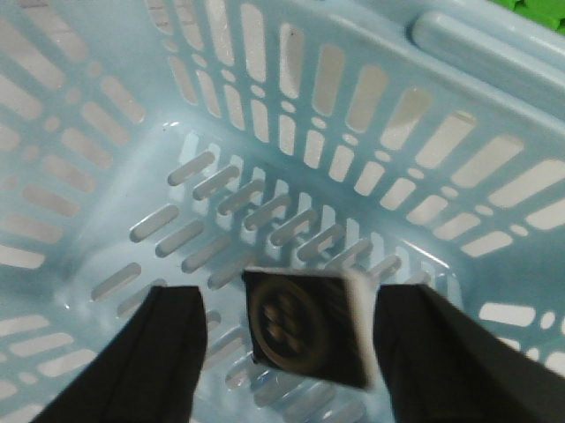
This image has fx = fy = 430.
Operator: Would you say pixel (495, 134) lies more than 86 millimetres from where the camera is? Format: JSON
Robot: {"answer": true}
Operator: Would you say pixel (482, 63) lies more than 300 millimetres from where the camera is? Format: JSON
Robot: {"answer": false}
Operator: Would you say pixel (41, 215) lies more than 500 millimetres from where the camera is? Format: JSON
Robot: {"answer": false}
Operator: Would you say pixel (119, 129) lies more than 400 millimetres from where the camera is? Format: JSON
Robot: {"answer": false}
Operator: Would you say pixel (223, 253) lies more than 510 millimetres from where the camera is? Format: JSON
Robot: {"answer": false}
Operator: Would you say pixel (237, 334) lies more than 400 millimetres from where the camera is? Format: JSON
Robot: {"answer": false}
